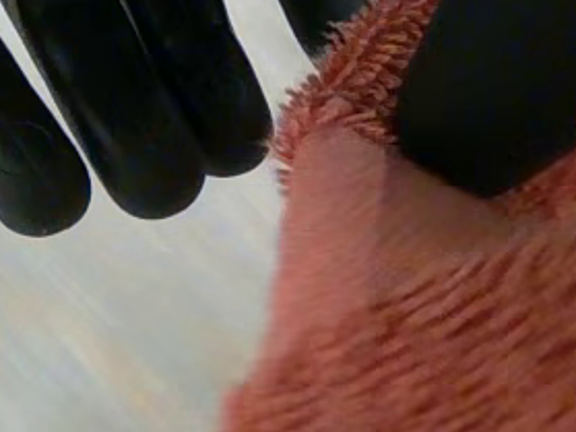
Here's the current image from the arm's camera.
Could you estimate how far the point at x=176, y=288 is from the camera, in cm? 52.8 cm
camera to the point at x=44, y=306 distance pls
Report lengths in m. 0.525 m
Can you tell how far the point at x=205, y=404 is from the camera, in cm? 51.9 cm
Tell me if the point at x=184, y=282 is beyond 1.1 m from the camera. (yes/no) no
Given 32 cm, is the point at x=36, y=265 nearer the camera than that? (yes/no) no
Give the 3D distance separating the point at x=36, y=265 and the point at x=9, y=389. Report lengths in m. 0.083 m
